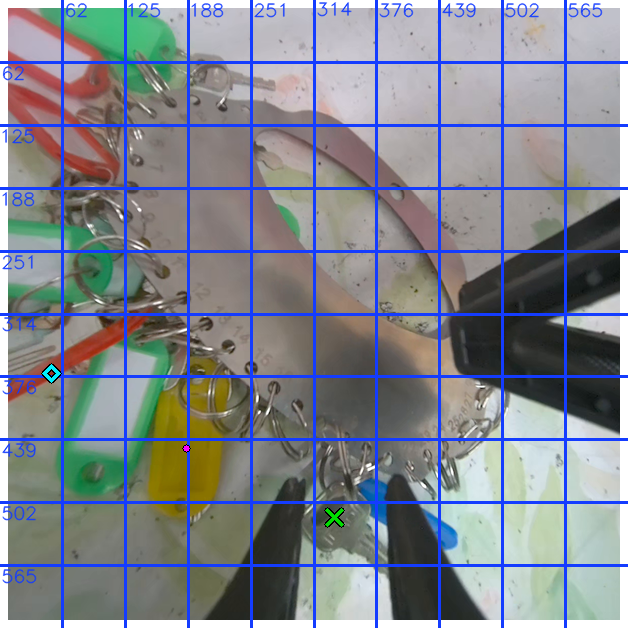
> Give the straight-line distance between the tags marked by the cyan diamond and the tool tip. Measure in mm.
roughly 99 mm
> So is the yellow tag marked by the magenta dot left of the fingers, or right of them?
left
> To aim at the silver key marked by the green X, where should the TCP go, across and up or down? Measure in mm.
left: 3 mm, then down: 29 mm
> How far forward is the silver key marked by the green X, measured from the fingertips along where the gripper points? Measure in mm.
roughly 15 mm
